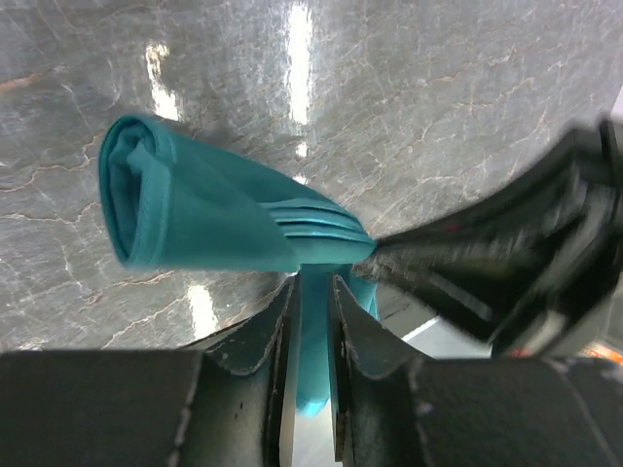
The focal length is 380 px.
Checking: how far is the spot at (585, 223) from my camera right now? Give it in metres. It's about 0.124 metres away.
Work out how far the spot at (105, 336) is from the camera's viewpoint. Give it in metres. The depth is 0.234 metres.
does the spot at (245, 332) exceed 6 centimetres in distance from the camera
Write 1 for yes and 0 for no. 1
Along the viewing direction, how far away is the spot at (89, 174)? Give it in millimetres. I'd estimate 190 millimetres.
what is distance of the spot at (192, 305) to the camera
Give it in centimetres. Depth: 26.4 centimetres.
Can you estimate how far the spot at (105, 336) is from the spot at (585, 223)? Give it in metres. About 0.254 metres apart.
